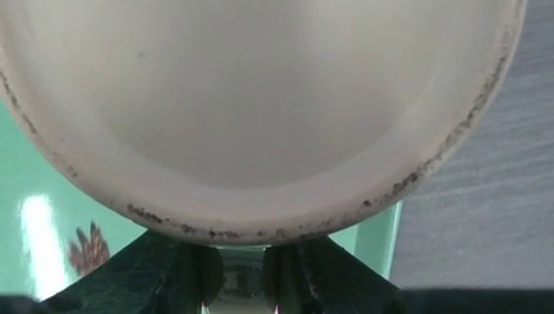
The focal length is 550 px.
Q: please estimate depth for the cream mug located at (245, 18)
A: around 85 mm
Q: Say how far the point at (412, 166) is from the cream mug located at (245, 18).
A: around 34 mm
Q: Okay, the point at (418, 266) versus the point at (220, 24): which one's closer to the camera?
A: the point at (220, 24)
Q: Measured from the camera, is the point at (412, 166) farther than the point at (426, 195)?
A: no
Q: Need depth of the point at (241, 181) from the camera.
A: around 88 mm
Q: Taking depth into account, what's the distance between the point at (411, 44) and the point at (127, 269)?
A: around 58 mm
